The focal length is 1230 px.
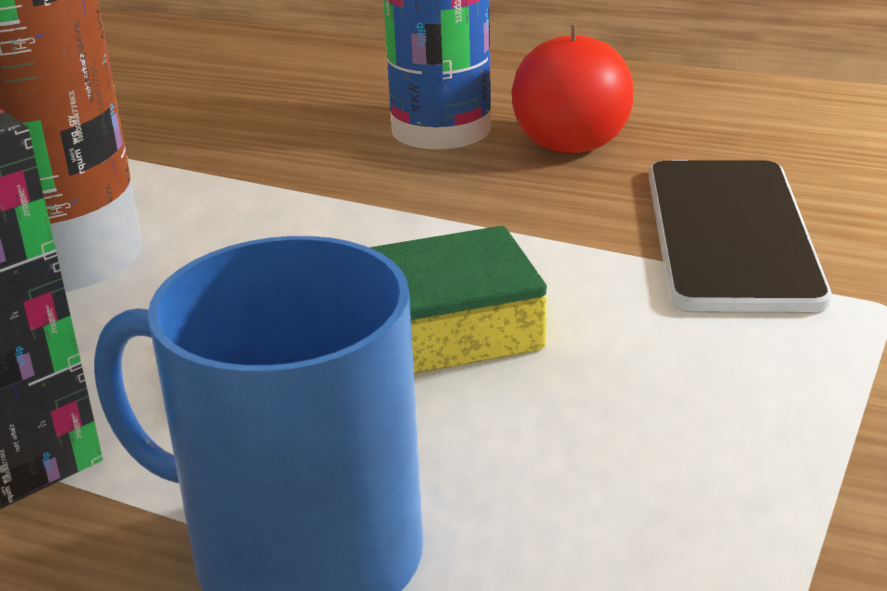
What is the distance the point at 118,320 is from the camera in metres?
0.435

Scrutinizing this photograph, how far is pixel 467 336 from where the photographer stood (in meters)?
0.559

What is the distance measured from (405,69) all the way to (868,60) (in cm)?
36.4

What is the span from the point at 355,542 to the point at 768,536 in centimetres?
15.9

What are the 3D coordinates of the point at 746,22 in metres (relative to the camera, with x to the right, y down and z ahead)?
(0.225, -0.203, 0.917)

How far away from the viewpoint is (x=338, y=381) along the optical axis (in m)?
0.382

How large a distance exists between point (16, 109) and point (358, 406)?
11.40 inches

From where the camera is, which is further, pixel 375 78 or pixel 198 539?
pixel 375 78

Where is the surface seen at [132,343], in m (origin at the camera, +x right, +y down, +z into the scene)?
(-0.150, 0.023, 0.595)

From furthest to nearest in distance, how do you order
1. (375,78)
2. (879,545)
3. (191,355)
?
(375,78), (879,545), (191,355)

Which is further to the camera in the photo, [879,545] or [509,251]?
[509,251]

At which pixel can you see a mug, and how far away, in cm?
[283,433], 38.6 cm

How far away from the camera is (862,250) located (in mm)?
647

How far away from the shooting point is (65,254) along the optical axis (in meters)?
0.629

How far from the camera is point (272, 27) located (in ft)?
3.249

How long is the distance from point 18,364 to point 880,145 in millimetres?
532

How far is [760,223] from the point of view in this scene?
0.660 meters

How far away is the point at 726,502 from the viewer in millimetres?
481
